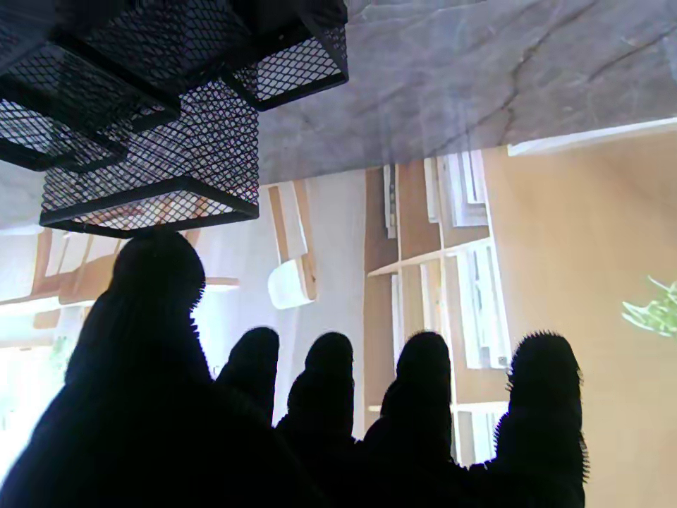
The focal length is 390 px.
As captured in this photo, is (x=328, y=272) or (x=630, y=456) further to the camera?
(x=328, y=272)

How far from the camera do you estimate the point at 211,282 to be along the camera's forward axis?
15.48 inches

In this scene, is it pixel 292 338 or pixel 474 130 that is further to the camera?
pixel 292 338

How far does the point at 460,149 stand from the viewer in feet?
1.182

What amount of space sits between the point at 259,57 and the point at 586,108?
0.246 metres

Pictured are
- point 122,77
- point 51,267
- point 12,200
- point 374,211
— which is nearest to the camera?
point 122,77

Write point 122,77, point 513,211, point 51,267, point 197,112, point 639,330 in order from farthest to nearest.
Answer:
1. point 51,267
2. point 513,211
3. point 639,330
4. point 197,112
5. point 122,77

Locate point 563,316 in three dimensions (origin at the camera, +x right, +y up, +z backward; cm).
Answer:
(17.0, -4.8, -30.3)

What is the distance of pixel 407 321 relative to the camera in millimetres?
326

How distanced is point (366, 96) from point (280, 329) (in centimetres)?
21.2

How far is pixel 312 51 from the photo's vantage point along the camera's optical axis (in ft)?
0.630

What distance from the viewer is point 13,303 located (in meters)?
0.498

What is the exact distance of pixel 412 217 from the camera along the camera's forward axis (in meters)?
0.361

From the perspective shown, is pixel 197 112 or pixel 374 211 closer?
pixel 197 112

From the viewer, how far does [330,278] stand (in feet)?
1.186

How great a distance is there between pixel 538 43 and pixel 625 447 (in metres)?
0.264

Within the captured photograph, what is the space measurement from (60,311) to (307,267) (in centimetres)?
32.6

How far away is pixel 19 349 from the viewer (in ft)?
1.502

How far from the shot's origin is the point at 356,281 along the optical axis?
0.352m

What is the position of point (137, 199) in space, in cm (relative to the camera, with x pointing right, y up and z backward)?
(-8.5, 2.3, -15.8)

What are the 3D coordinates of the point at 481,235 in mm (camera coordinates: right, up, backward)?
(122, 16, -339)

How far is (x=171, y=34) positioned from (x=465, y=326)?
10.86 inches

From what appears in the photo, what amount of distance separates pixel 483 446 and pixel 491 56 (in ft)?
0.847
